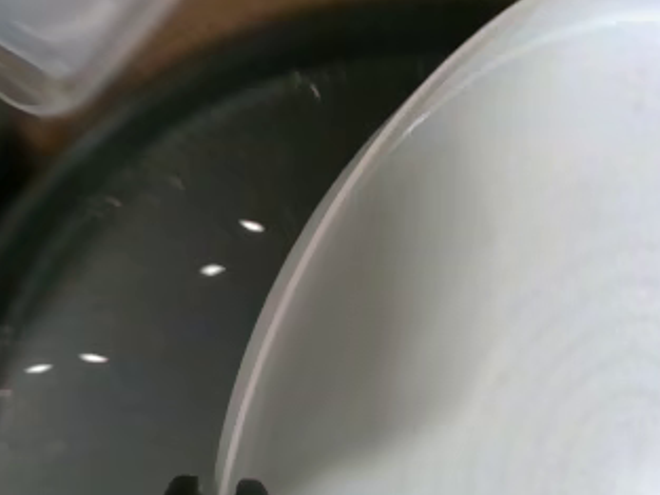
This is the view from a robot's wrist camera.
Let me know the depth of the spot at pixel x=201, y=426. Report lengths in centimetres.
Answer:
23.8 centimetres
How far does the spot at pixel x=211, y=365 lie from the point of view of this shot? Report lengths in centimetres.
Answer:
24.0 centimetres
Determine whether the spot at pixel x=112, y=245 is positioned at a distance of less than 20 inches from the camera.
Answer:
yep
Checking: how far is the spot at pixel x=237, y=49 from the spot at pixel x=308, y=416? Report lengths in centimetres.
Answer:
17.1 centimetres
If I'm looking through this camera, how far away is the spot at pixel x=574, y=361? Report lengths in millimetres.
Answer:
114 millimetres
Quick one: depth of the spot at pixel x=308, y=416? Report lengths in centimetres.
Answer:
9.7 centimetres
